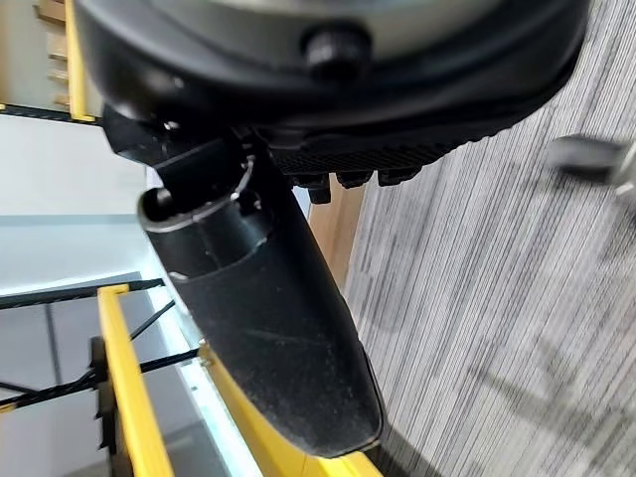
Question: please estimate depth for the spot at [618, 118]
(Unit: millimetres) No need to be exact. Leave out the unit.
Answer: 457

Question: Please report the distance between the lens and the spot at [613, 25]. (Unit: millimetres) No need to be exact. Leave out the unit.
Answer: 448

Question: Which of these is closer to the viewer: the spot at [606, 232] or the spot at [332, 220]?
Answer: spot at [606, 232]

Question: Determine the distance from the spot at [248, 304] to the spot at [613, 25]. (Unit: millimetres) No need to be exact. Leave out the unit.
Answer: 704

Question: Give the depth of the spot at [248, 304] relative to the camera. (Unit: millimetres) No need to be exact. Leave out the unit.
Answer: 68

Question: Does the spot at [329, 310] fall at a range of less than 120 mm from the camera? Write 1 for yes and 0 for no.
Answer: 1

